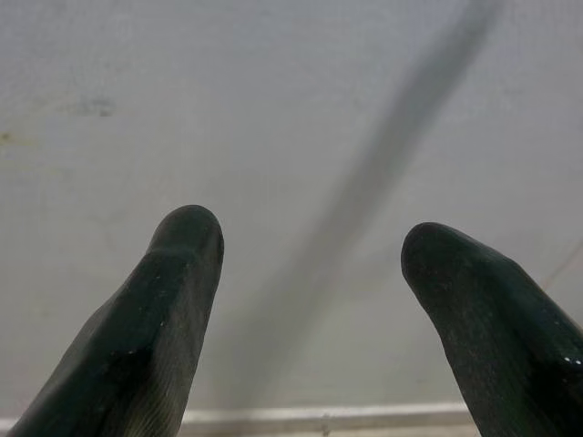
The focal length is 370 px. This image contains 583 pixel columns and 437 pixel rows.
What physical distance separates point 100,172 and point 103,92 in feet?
0.24

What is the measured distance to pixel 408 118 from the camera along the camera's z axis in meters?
0.29

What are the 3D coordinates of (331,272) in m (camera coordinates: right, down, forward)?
(0.041, 0.060, 0.416)

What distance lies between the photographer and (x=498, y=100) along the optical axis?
287mm

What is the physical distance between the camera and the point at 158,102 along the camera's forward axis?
266 mm

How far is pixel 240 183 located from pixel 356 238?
0.447 ft

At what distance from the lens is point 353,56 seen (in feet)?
0.83

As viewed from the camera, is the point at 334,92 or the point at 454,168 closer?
the point at 334,92

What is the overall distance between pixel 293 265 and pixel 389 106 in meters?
0.20

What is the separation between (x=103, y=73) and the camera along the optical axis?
0.819 feet

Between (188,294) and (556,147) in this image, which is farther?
(556,147)

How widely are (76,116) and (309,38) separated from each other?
17.6cm

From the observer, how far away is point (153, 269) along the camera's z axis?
69mm

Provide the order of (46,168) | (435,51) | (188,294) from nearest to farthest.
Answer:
(188,294) < (435,51) < (46,168)

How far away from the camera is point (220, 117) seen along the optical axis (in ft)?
0.91

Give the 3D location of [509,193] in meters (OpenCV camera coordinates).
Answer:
(0.205, -0.024, 0.352)

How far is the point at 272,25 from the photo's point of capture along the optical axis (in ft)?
0.77

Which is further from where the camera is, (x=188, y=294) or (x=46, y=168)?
(x=46, y=168)

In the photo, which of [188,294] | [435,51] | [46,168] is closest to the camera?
[188,294]

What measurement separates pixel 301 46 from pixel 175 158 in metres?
0.13

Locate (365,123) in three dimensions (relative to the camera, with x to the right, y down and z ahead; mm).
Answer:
(56, -75, 292)

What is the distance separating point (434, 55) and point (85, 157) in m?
0.28

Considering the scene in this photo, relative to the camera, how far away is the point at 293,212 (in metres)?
0.35
